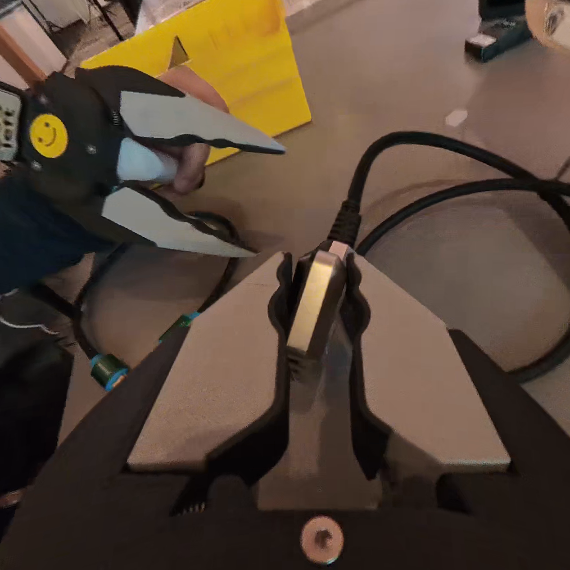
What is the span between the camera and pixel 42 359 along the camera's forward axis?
1.515 metres

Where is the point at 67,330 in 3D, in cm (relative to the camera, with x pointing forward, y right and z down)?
(172.8, -95.4, 20.5)

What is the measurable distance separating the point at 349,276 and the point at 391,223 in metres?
0.142

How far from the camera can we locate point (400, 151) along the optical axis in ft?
1.025

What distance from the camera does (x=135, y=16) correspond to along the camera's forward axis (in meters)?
3.430

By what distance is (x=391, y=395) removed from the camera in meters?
0.073

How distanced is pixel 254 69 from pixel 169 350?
0.344 m

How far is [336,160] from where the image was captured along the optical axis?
1.129 ft

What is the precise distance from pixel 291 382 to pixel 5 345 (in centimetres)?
196.9

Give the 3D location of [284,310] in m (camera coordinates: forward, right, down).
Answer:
(0.116, 0.001, 0.008)

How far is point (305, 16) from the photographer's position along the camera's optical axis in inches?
24.47

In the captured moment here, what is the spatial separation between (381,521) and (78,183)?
25.7 cm

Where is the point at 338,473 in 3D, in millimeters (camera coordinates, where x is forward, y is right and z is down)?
(181, 28, 96)

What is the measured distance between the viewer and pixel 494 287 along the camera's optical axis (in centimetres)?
20.4

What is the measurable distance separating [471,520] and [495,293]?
0.600ft

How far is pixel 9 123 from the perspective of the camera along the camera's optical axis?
0.760 feet

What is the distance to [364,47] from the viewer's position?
467mm
